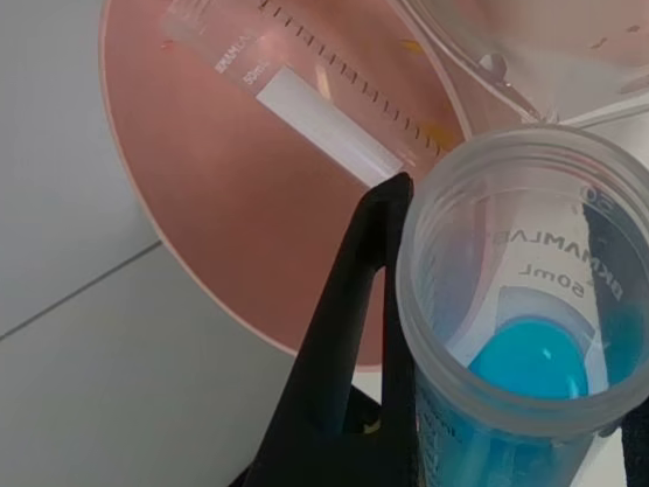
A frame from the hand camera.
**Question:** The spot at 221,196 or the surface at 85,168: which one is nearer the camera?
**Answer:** The spot at 221,196

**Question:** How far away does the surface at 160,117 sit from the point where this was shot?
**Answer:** About 28.4 centimeters

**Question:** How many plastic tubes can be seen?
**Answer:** Two tubes

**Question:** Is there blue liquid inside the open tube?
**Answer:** Yes, the open tube has blue liquid in it.

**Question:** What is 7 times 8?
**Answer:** It's 56

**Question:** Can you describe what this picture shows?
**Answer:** A black gripper is next to an open clear plastic tube holding blue liquid, with another clear tube lying on a round pink surface below.

